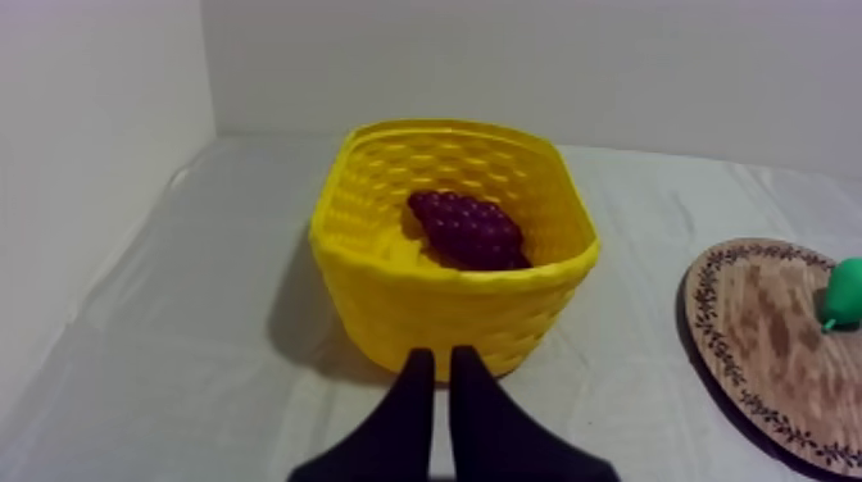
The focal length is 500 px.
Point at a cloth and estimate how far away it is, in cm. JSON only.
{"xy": [204, 382], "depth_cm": 33.7}
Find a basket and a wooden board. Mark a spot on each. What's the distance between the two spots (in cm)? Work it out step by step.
Basket: at (411, 303), depth ≈ 27.9 cm
Wooden board: at (785, 368), depth ≈ 32.8 cm
Difference in the image plane ≈ 31.6 cm
Depth difference = 32.8 − 27.9 = 4.9 cm
Straight-line distance = √(difference in the image plane² + depth difference²) = √(31.6² + 4.9²) = 32.0 cm
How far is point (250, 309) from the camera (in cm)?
40.2
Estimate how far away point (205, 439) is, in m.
0.297
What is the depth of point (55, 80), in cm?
33.7
